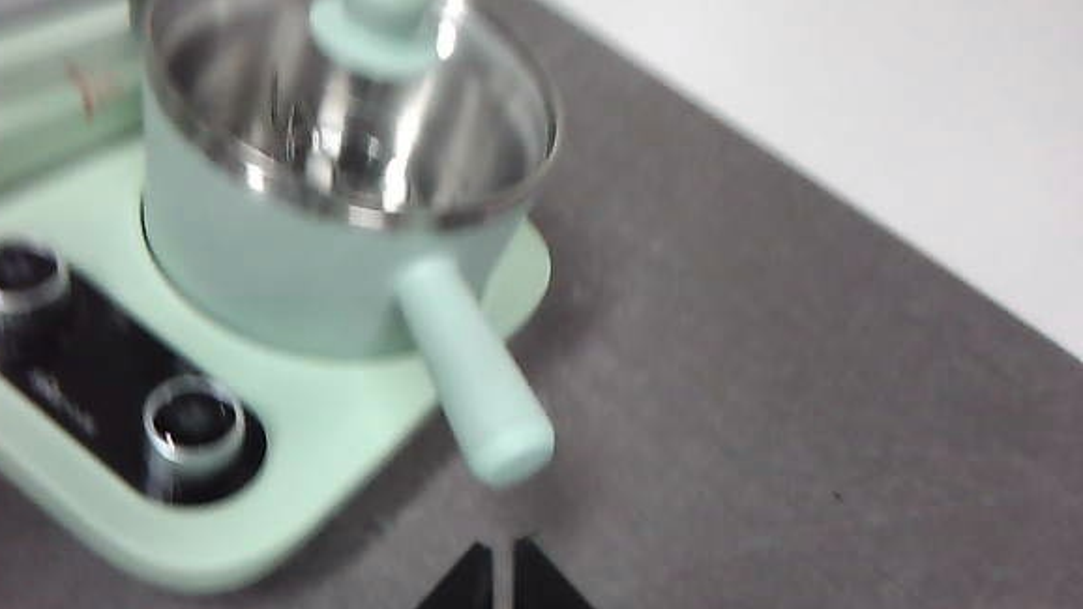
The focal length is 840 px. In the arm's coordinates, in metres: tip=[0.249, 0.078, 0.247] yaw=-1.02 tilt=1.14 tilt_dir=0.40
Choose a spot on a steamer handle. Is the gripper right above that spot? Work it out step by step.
Steamer handle: at (474, 371)
Spot straight below the gripper: below the image
Offset right in the image ≈ 0.024 m
Offset up in the image ≈ 0.132 m
Image right, in the arm's axes = (cos(yaw), sin(yaw)) = (cos(-1.02), sin(-1.02)) = (0.523, -0.852)
Image up, in the arm's axes = (-sin(yaw), cos(yaw)) = (0.852, 0.523)
Move = offset right * image right + offset up * image up = 0.024 * (0.523, -0.852) + 0.132 * (0.852, 0.523) = (0.125, 0.049) m
Target = tip + move = (0.249, 0.078) + (0.125, 0.049) = (0.374, 0.127) m
Length of the move = sqrt(0.125^2 + 0.049^2) = 0.134 m
Lined up (within 0.02 m)? 0.134 >= 0.02, so no
